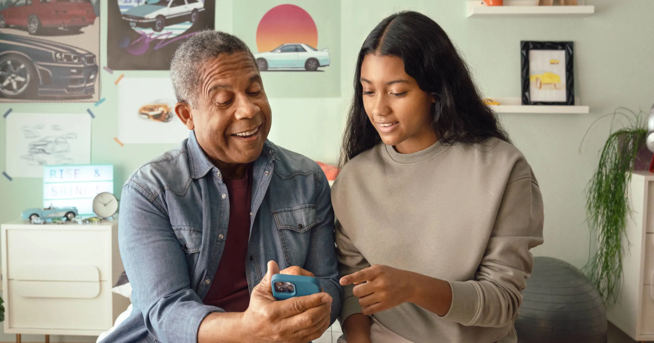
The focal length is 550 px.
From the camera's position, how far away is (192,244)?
1.32 meters

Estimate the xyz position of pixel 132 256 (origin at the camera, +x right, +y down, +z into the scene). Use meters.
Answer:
(-0.45, 0.20, 1.26)

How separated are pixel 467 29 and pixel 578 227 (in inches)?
52.2

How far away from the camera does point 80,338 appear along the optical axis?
124 inches

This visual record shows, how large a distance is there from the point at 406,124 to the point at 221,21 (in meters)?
2.19

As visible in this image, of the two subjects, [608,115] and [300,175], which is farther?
[608,115]

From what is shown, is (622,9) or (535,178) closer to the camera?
(535,178)

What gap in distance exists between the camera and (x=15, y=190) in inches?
127

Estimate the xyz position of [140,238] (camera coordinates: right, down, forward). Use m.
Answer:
(-0.43, 0.15, 1.26)

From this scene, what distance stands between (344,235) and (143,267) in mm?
515

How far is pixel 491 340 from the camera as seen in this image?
134cm

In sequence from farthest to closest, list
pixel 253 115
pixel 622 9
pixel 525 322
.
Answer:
pixel 622 9
pixel 525 322
pixel 253 115

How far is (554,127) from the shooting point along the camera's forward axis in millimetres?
3172

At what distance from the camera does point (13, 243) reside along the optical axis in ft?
9.16

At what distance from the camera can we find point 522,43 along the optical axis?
313cm

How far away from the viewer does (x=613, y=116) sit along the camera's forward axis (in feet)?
10.3

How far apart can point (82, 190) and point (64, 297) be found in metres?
0.62

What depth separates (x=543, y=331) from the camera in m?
2.30

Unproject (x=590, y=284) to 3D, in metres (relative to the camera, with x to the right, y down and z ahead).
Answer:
(1.18, 0.51, 2.48)

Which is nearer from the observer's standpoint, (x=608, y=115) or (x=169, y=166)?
(x=169, y=166)

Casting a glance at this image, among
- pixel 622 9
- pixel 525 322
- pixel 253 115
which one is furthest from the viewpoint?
pixel 622 9

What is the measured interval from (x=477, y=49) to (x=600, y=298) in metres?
1.49

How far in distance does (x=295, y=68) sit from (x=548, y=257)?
67.3 inches
